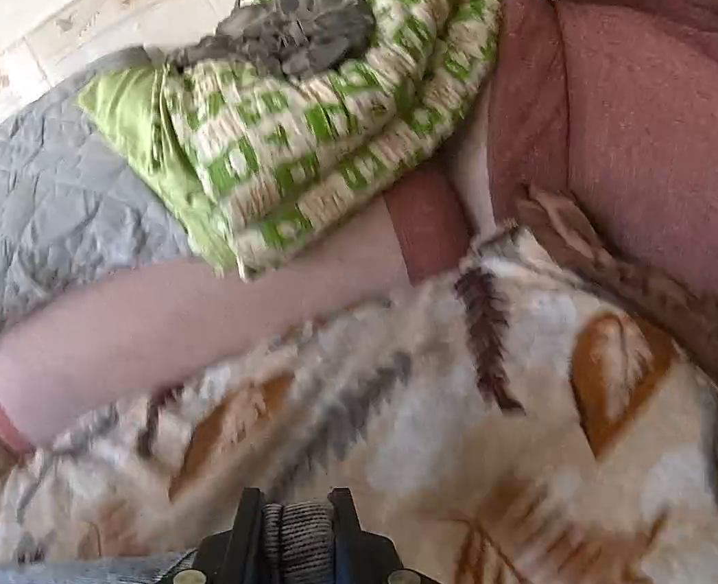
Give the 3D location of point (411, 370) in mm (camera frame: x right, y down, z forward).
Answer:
(51, 73, 395)

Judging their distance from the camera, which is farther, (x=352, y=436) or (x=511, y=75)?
(x=511, y=75)

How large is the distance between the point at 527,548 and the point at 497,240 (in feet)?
1.23

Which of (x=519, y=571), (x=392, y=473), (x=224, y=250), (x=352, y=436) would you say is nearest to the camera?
(x=519, y=571)

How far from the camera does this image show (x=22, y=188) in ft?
1.38

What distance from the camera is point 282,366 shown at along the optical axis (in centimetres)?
45.8

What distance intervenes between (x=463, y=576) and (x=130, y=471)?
36.4 cm

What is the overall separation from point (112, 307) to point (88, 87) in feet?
1.06

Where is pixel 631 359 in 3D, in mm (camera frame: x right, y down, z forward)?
(250, 44, 323)

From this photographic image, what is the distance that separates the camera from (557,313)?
40.5 centimetres

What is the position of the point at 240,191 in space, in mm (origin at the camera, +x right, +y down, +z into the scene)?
(-98, -90, 349)

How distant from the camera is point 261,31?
0.42 m

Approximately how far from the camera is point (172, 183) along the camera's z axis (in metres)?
0.36

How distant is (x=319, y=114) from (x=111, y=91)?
0.962 ft

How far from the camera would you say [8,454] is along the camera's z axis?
48.2 cm

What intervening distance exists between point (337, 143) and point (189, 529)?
0.38 meters

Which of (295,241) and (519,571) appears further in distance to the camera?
(295,241)

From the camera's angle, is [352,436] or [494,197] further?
[494,197]

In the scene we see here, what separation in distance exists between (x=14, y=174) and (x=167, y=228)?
28.8 cm

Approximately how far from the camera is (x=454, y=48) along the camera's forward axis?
41.8 centimetres

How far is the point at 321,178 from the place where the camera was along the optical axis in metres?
0.40

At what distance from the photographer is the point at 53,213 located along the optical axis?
0.40 metres

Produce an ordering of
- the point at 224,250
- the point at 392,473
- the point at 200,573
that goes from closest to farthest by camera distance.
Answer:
the point at 200,573
the point at 392,473
the point at 224,250
